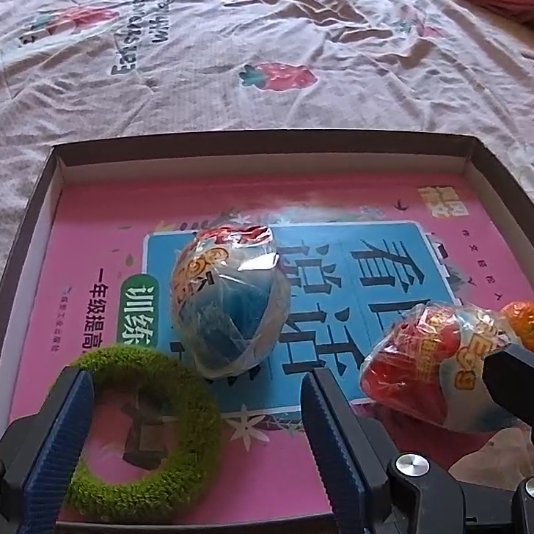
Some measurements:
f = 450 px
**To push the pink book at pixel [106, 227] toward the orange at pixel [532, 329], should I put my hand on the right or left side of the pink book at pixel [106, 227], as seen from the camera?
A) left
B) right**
A)

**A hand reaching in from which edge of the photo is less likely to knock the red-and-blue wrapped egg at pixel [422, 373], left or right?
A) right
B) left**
B)

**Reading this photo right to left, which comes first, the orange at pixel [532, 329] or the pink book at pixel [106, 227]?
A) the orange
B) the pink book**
A)

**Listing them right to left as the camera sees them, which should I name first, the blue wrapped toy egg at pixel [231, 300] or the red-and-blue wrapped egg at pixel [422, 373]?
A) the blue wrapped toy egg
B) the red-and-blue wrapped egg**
B)

